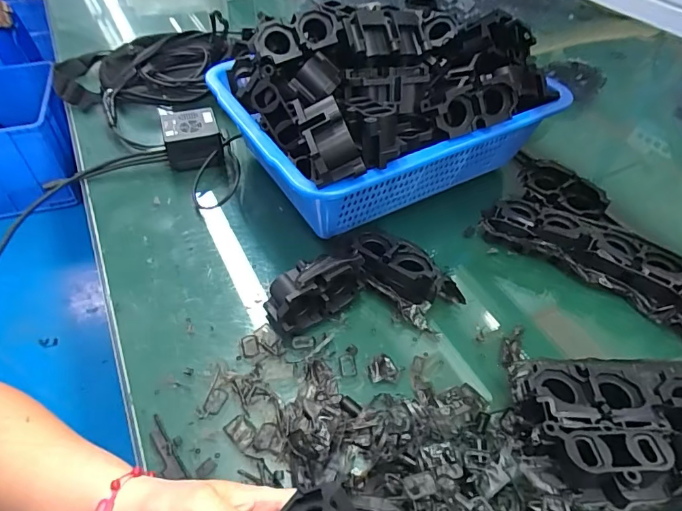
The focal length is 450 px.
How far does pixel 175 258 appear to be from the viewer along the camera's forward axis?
518 mm

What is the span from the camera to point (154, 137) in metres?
0.698

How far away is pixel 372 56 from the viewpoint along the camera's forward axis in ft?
1.658

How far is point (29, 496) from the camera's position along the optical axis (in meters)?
0.280

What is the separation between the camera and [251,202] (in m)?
0.611

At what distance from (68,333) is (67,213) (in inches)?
23.25

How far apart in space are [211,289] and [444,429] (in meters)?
0.278

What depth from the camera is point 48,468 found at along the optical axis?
0.942 ft

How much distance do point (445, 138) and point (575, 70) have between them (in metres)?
0.467

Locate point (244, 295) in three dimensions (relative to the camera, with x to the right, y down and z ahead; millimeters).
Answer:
(-312, 128, 1431)

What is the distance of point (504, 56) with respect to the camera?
0.558m

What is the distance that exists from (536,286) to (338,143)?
321 mm

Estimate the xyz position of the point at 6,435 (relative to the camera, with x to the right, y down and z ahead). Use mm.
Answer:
(-238, 128, 307)

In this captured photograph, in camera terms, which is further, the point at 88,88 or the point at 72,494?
the point at 88,88

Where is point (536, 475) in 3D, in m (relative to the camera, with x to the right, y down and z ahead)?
(0.154, 0.174, 0.365)

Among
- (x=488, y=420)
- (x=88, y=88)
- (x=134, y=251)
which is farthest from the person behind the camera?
(x=88, y=88)

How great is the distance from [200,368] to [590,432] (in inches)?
13.21

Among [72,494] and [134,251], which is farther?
[134,251]

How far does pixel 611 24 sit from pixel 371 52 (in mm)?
889

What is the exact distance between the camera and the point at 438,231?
66.4cm

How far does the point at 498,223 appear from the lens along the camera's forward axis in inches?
21.29

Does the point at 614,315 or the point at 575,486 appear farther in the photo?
the point at 614,315

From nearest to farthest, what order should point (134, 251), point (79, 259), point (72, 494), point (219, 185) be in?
point (72, 494) → point (134, 251) → point (219, 185) → point (79, 259)
